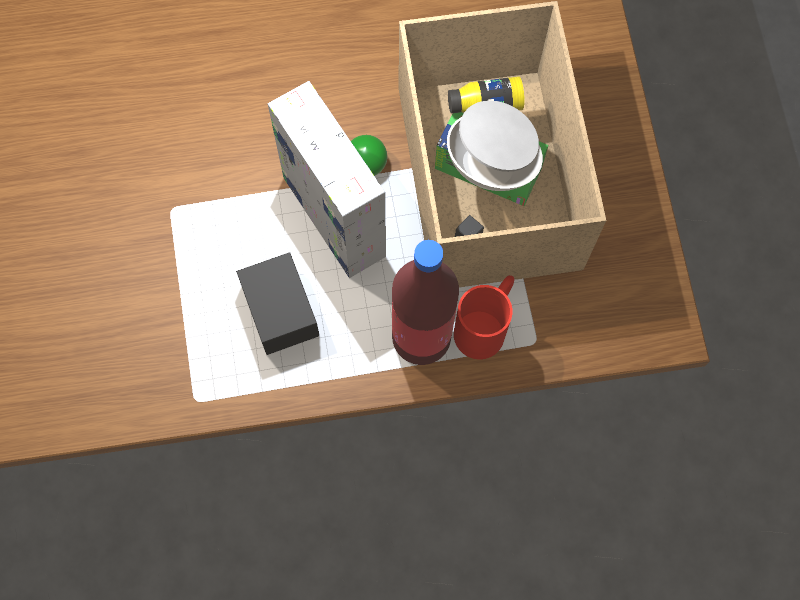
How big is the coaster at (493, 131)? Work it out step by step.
Actual size: about 10.4 cm
Edges: (469, 107), (527, 165)
Apparent size = sqrt((527 - 469)^2 + (165 - 107)^2) = 82 px
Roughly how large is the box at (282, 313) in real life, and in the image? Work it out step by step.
Actual size: about 11.2 cm
Edges: (263, 261), (293, 344)
Apparent size = sqrt((293 - 263)^2 + (344 - 261)^2) = 88 px
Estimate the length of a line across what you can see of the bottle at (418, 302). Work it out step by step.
Actual size: about 7.3 cm
Edges: (392, 302), (457, 302)
Apparent size = 457 - 392 = 65 px
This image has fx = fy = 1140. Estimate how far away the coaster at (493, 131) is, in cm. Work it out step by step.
Distance from the camera = focal length * actual size / apparent size = 1140 * 10.4 / 82 = 144.6 cm
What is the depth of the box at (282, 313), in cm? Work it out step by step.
Distance from the camera = focal length * actual size / apparent size = 1140 * 11.2 / 88 = 145.1 cm
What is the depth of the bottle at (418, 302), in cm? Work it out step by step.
Distance from the camera = focal length * actual size / apparent size = 1140 * 7.3 / 65 = 128.0 cm
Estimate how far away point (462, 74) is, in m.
1.563
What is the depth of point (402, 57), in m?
1.450
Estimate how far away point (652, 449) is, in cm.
209.4
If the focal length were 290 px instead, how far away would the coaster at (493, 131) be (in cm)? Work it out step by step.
Distance from the camera = focal length * actual size / apparent size = 290 * 10.4 / 82 = 36.8 cm
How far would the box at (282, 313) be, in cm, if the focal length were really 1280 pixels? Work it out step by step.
Distance from the camera = focal length * actual size / apparent size = 1280 * 11.2 / 88 = 162.9 cm
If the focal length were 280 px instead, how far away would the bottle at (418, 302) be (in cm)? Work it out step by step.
Distance from the camera = focal length * actual size / apparent size = 280 * 7.3 / 65 = 31.4 cm
